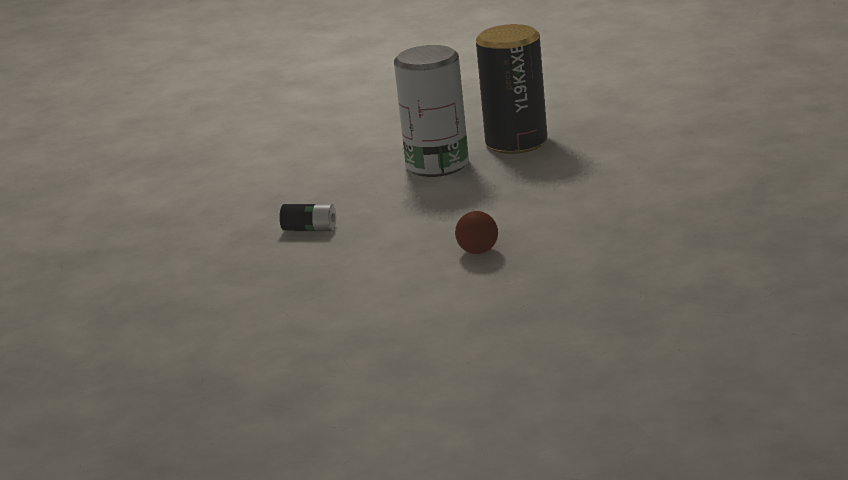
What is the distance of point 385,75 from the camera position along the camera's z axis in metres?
2.119

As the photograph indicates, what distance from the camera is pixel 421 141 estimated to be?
1804mm

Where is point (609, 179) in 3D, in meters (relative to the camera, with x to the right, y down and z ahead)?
(0.184, -0.060, 1.771)

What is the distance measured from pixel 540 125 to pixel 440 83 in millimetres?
134

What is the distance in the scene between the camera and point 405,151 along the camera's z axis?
1.829 metres

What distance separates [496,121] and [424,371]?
45.9 cm

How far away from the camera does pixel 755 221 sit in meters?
1.649

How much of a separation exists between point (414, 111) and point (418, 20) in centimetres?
52.9

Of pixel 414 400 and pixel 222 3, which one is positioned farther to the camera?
pixel 222 3

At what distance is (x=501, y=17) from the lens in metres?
2.275

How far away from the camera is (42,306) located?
1638 millimetres

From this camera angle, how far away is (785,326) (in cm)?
146.1

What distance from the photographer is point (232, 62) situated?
7.285 feet

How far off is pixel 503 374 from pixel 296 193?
457 millimetres

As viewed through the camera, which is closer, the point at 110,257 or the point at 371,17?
the point at 110,257

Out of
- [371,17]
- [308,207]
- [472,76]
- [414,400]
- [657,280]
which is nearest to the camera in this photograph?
[414,400]

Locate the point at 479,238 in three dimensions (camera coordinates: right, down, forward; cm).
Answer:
(5.1, -0.1, 162.2)
